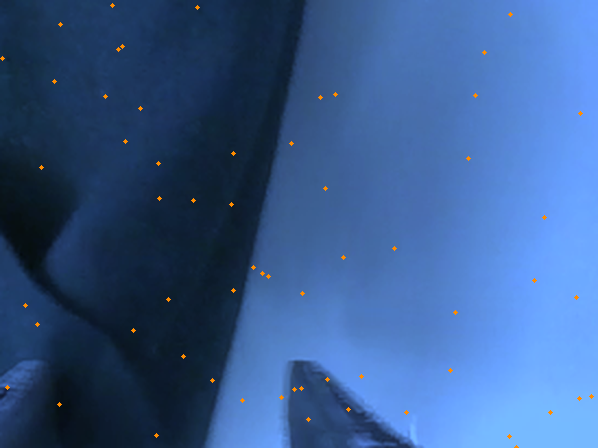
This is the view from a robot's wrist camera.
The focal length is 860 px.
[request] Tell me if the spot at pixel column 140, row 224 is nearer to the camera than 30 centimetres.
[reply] Yep
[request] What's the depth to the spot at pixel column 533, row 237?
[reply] ~15 centimetres
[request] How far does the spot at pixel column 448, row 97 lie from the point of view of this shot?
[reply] ~15 centimetres
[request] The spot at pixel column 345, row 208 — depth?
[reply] ~16 centimetres
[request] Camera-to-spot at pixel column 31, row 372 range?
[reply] ~13 centimetres
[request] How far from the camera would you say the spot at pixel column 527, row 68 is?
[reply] ~14 centimetres
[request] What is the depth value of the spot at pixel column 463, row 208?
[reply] ~15 centimetres
